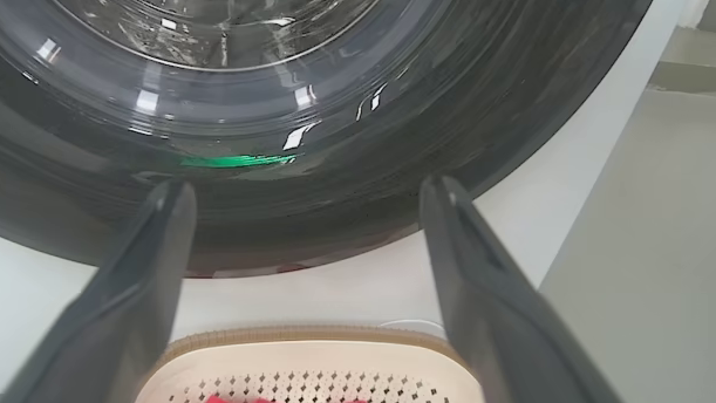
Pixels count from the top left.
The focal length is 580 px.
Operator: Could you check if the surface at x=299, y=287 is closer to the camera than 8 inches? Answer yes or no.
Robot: no
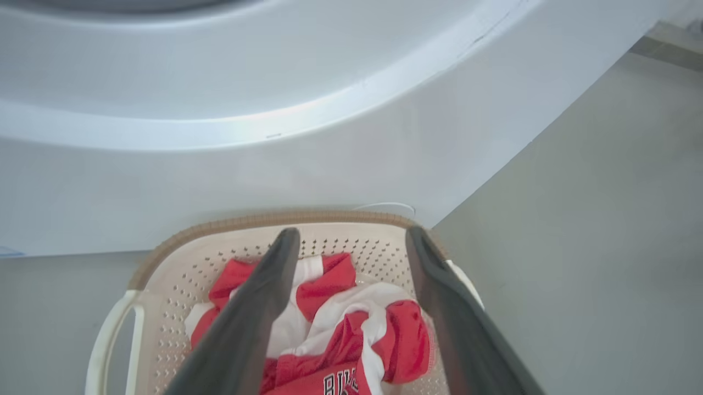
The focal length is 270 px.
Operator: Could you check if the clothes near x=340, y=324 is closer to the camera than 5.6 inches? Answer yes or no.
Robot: no
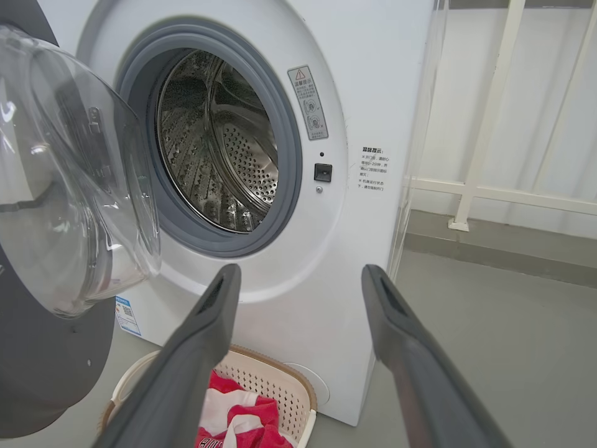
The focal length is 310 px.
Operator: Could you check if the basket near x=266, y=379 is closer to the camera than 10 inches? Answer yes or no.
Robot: no
